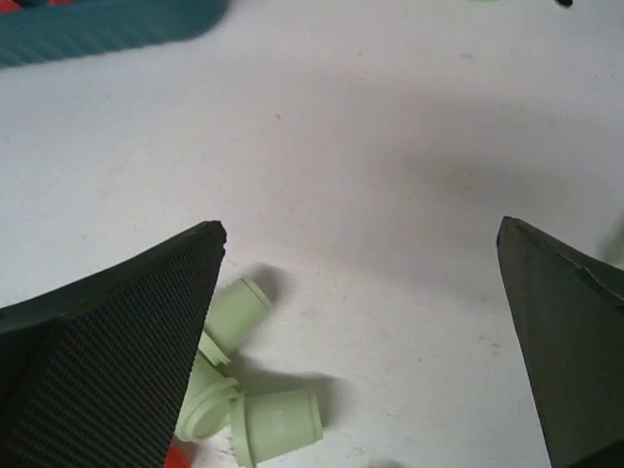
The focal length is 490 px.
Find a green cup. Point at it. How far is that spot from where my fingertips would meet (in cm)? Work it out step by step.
Where the fingertips would meet: at (342, 234), depth ≈ 14.9 cm
Green cup: at (273, 425), depth ≈ 23.1 cm
Ahead = object depth − fingertip depth = 23.1 − 14.9 = 8.2 cm
Right of the fingertips ≈ -3.6 cm
Down from the fingertips ≈ 10.2 cm
Distance = √(ahead² + right² + down²) = √(8.2² + (-3.6)² + 10.2²) = 13.6 cm
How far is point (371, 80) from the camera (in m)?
0.332
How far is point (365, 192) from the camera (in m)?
0.302
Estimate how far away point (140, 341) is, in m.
0.097
